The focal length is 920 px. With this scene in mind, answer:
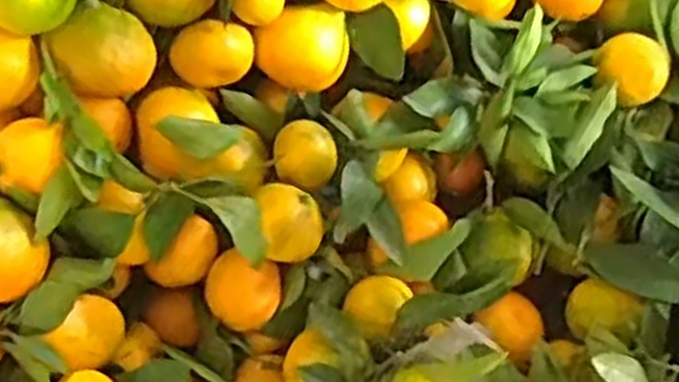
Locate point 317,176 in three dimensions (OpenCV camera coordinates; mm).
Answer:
(-16, -10, 669)

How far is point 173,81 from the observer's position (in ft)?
2.151

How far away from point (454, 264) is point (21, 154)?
33.2 centimetres

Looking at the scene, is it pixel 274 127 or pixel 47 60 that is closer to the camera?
pixel 47 60

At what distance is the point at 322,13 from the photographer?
66.3 centimetres

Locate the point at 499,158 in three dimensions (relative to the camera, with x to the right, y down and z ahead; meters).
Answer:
(0.125, -0.025, 0.727)

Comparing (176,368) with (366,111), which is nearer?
(176,368)

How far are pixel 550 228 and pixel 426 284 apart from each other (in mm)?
104

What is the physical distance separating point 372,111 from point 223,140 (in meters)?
0.138

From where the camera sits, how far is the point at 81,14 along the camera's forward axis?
589 mm

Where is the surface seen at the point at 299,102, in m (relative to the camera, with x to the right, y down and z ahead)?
(-0.031, -0.067, 0.699)

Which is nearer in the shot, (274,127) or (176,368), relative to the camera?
(176,368)

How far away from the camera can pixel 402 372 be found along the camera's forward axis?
0.622 meters

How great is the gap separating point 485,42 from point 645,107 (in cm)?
15.2

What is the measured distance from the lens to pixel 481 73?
0.707 m

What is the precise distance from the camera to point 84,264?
58.7 centimetres

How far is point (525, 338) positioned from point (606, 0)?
28.1 cm

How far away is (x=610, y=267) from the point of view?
2.349 ft

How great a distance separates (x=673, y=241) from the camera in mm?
718

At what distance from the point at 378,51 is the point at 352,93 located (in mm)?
39

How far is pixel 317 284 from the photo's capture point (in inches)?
26.89
